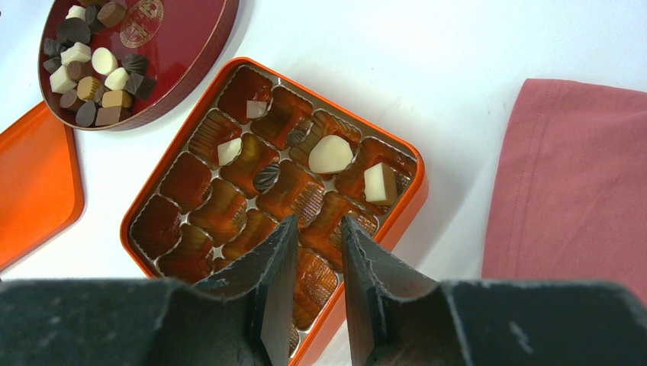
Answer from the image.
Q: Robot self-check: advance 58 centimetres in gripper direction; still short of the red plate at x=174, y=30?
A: no
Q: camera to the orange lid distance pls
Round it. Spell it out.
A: forty centimetres
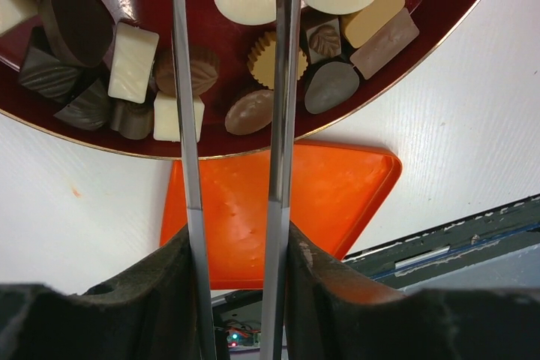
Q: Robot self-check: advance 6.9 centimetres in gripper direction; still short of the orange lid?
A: yes
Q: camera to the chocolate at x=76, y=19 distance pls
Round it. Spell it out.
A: fourteen centimetres
